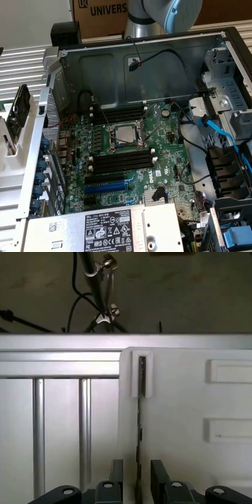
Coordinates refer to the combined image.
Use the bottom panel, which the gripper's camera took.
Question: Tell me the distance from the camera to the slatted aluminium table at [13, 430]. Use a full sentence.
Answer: Looking through the camera, the slatted aluminium table at [13, 430] is about 197 mm away.

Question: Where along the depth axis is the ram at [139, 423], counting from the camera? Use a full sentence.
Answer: The z-distance from the camera to the ram at [139, 423] is 188 mm.

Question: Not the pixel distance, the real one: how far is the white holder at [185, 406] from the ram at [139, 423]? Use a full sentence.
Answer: The actual distance between the white holder at [185, 406] and the ram at [139, 423] is close to 40 mm.

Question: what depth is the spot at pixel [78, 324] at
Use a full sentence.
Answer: Relative to the camera, the spot at pixel [78, 324] sits at a depth of 1036 mm.

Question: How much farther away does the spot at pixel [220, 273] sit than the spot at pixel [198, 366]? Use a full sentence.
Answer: The depth of the spot at pixel [220, 273] exceeds that of the spot at pixel [198, 366] by 873 mm.

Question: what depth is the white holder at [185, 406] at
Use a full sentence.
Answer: The white holder at [185, 406] appears at a camera distance of 190 mm.

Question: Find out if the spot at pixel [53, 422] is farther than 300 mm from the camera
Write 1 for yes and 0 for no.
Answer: 0

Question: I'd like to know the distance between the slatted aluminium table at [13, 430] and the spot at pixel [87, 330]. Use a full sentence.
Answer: From the slatted aluminium table at [13, 430] to the spot at pixel [87, 330] it is 560 mm.

